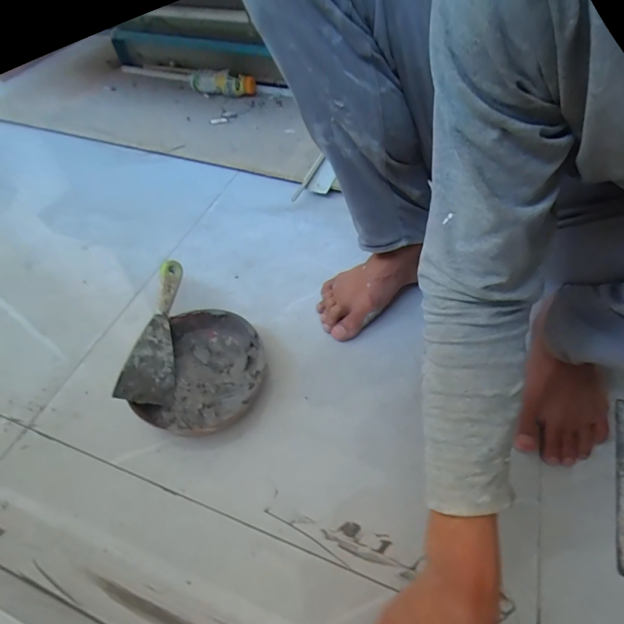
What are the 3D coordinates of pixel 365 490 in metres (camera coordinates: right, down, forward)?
(0.060, 0.201, 0.416)

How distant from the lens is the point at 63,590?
0.369 metres

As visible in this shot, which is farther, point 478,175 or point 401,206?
point 401,206

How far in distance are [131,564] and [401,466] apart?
0.995 ft

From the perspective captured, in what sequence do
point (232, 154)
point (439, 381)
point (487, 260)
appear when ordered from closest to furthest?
point (487, 260) → point (439, 381) → point (232, 154)

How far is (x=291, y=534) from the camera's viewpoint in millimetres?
392

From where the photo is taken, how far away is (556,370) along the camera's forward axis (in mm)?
440

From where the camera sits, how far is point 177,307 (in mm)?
521

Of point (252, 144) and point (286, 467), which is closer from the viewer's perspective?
point (286, 467)

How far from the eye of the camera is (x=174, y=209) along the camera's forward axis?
0.789 metres

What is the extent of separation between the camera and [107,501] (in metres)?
0.418

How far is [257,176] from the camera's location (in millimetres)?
764

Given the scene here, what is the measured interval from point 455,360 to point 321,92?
0.268 m

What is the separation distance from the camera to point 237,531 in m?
0.394

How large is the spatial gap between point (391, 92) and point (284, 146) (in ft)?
1.744

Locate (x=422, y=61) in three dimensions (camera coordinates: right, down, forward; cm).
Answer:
(9.5, -21.5, 31.8)

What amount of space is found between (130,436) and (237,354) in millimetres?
163

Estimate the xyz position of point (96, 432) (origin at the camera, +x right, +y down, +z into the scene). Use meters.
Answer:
(-0.271, 0.151, 0.464)

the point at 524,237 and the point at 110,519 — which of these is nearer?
the point at 524,237

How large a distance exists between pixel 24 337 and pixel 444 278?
23.97 inches

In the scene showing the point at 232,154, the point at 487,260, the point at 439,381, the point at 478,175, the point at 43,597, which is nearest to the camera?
the point at 478,175

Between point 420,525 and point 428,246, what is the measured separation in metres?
0.288

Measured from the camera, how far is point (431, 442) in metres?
0.325
